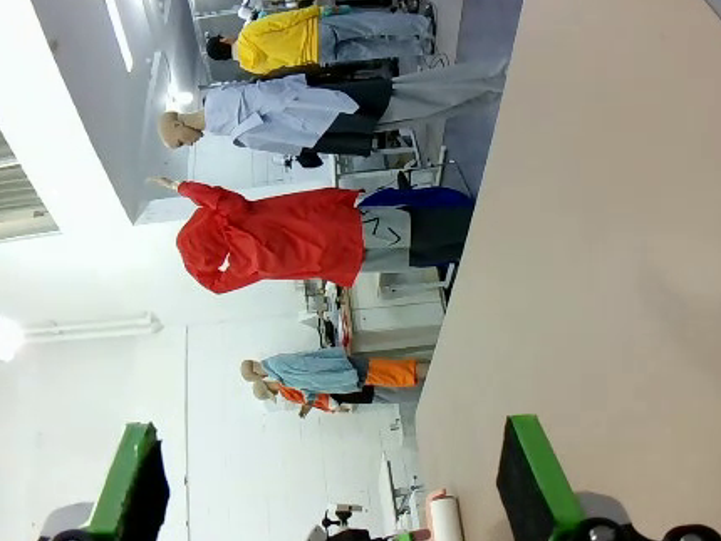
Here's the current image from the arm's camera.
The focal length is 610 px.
The depth of the spot at pixel (391, 453) exceeds that of the spot at pixel (200, 263) by 2.84 metres.
The depth of the spot at pixel (0, 523) exceeds that of the spot at pixel (227, 262) by 1.42 metres.
The depth of the spot at pixel (155, 282) exceeds that of the spot at pixel (215, 237) by 2.47 metres.
The spot at pixel (374, 417) is at a depth of 5.90 metres.
